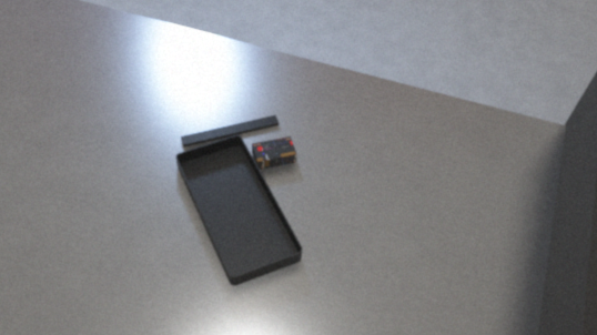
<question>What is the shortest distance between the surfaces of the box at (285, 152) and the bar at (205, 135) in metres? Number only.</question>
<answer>0.05</answer>
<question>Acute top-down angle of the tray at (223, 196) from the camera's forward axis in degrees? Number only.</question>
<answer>29</answer>
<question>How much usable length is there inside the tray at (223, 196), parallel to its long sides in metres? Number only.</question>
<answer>0.27</answer>
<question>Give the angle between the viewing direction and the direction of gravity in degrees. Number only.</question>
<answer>39</answer>
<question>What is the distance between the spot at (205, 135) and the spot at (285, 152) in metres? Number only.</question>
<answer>0.16</answer>
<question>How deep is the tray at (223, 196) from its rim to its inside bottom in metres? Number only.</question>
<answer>0.03</answer>
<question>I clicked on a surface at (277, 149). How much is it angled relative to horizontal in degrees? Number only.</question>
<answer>0</answer>
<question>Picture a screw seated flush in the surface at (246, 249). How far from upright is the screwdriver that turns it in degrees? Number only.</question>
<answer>0</answer>
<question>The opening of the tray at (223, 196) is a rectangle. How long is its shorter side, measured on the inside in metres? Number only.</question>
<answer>0.12</answer>
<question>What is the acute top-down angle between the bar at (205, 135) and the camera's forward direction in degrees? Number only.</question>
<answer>67</answer>
